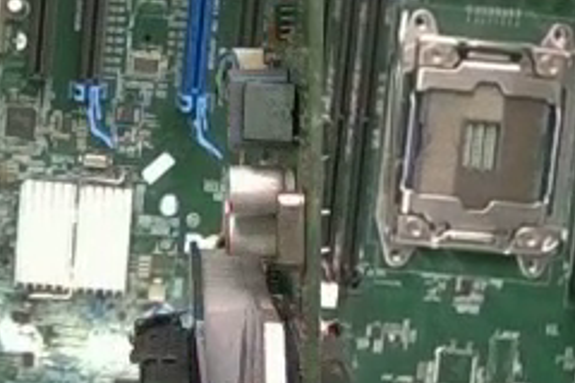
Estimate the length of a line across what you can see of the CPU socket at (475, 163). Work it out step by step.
Real size ~ 8.2 cm
Edge pixels: (468, 247), (487, 42)
Apparent size = sqrt((487 - 468)**2 + (247 - 42)**2) = 206 px
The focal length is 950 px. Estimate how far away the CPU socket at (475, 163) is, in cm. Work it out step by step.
Distance from the camera = focal length * real size / apparent size = 950 * 8.2 / 206 = 37.8 cm
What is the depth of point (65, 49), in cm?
37.2
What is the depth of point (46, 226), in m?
0.371
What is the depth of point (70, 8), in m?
0.371
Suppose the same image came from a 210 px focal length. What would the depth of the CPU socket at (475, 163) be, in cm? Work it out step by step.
Distance from the camera = focal length * real size / apparent size = 210 * 8.2 / 206 = 8.4 cm
